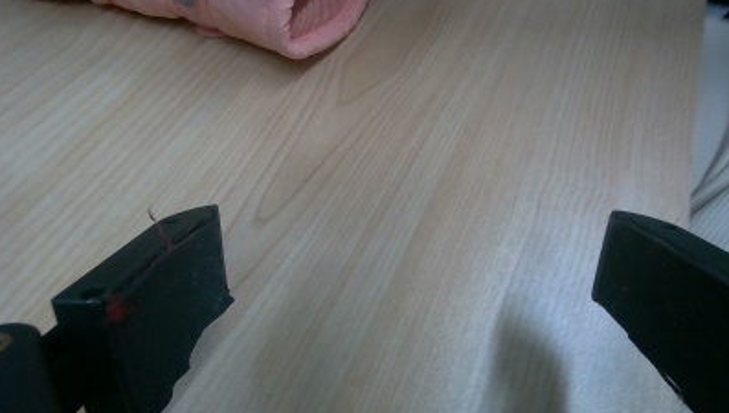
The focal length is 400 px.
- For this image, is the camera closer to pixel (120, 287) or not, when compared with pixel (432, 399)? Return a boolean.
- True
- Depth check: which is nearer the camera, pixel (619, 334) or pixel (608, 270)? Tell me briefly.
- That would be pixel (608, 270).
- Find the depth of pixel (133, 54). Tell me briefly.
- Roughly 0.176 meters from the viewpoint.
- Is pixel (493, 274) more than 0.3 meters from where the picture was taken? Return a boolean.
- False
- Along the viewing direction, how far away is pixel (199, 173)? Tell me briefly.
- Somewhere near 0.140 meters.
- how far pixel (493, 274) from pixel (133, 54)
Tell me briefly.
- roughly 0.175 meters
